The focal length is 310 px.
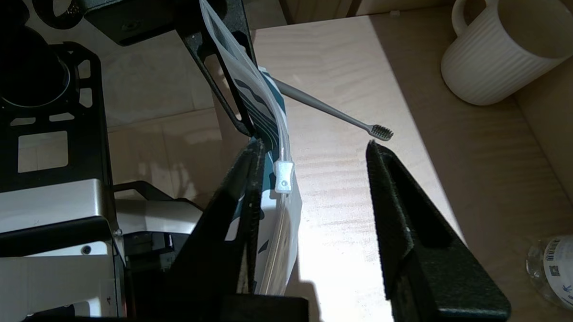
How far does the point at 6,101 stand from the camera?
1.377 feet

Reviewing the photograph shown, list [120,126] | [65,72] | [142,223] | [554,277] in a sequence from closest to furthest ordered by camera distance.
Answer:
[554,277]
[65,72]
[142,223]
[120,126]

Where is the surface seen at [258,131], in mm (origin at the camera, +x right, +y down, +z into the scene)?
(-15, -16, 164)

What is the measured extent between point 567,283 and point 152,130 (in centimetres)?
115.1

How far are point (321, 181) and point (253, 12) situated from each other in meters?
1.292

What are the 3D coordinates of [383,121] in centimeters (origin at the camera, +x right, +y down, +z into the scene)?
(10.9, -4.5, 34.8)

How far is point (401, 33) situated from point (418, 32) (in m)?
0.025

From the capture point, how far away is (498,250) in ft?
1.040

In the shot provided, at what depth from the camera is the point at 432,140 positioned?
1.144 feet

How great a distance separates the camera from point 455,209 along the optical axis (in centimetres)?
32.5

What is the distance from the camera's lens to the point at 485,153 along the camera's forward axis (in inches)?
13.90

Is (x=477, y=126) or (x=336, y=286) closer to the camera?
(x=336, y=286)

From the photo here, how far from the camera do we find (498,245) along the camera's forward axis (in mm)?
319

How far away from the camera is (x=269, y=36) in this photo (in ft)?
1.202

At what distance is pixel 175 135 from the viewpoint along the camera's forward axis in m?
1.129

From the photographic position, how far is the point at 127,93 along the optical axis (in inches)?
45.66

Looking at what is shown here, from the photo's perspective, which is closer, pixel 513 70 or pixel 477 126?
pixel 513 70

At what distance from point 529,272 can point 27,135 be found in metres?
0.642

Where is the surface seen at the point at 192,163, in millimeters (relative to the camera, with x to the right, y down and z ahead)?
(-338, 8, 1104)

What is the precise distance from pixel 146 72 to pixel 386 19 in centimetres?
106.2

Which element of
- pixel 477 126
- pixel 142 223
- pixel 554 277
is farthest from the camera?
pixel 142 223

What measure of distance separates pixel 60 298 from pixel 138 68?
3.663ft

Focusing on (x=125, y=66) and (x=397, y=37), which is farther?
(x=125, y=66)
